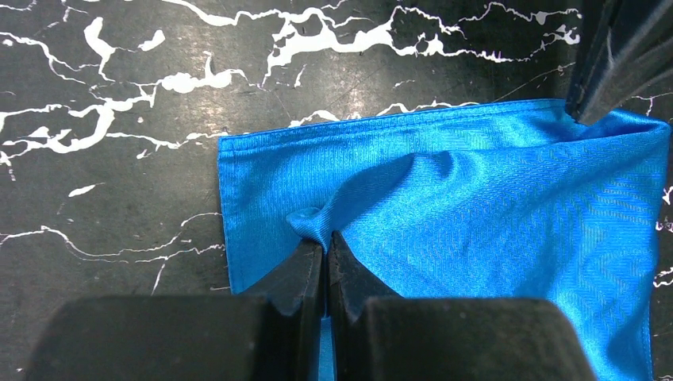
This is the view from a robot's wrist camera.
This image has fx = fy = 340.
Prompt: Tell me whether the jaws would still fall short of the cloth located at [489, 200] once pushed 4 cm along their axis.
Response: no

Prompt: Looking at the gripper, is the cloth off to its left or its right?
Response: right

